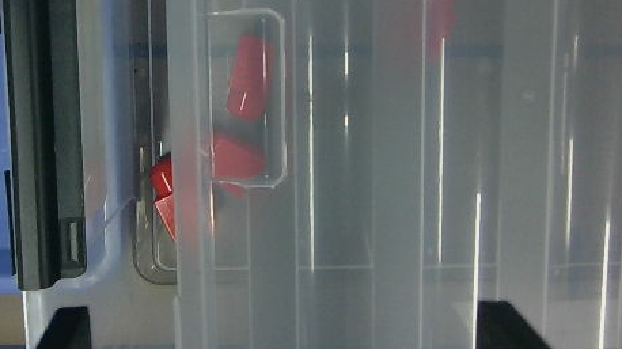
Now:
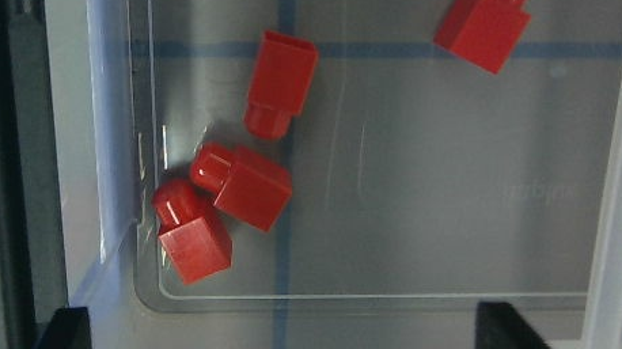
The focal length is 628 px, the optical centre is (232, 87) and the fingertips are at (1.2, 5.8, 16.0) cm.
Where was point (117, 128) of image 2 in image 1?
[121, 110]
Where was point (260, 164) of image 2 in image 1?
[238, 141]
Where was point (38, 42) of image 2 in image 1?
[69, 1]
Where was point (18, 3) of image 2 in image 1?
out of view
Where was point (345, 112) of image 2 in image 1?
[307, 101]
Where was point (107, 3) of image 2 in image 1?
[115, 6]
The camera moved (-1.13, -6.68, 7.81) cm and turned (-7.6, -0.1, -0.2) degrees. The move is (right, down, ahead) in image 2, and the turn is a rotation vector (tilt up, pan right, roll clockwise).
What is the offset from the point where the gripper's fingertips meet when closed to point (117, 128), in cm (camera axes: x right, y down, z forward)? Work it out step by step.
Match in image 1: (121, 110)
Lens distortion: small
With the camera's turn undone = (121, 110) rotated by (7.6, 0.1, 0.2) degrees = (122, 26)
Parallax in y = 26 - 128 = -102 px
Pixels from centre = 26 - 87 = -61 px
Depth = (focal length × move down - pixels from centre × move ahead) / parallax = (628 × (-6.68) - (-61) × 7.81) / (-102) = (-4195.04 - (-476.41)) / (-102) = -3718.63 / (-102) = 36.5 cm
Right of the camera = (x - centre x) × depth / focal length = (117 - 232) × 36.5 / 628 = -6.7 cm
Down from the camera = (y - centre y) × depth / focal length = (128 - 87) × 36.5 / 628 = 2.4 cm
From the fingertips = (right, down, depth) - fingertips = (-6.7, 2.4, 36.5) - (1.2, 5.8, 16.0) = (-7.9, -3.4, 20.5) cm
Would the fingertips close on that exact spot? no
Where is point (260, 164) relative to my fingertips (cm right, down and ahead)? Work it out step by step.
Match in image 1: (238, 141)
Lens distortion: small
With the camera's turn undone = (238, 141) rotated by (7.6, 0.1, 0.2) degrees = (239, 58)
Parallax in y = 58 - 164 = -106 px
Pixels from centre = 58 - 87 = -29 px
Depth = (focal length × move down - pixels from centre × move ahead) / parallax = (628 × (-6.68) - (-29) × 7.81) / (-106) = (-4195.04 - (-226.49)) / (-106) = -3968.55 / (-106) = 37.4 cm
Right of the camera = (x - centre x) × depth / focal length = (260 - 232) × 37.4 / 628 = 1.7 cm
Down from the camera = (y - centre y) × depth / focal length = (164 - 87) × 37.4 / 628 = 4.6 cm
From the fingertips = (right, down, depth) - fingertips = (1.7, 4.6, 37.4) - (1.2, 5.8, 16.0) = (0.5, -1.2, 21.4) cm
Would the fingertips close on that exact spot? no
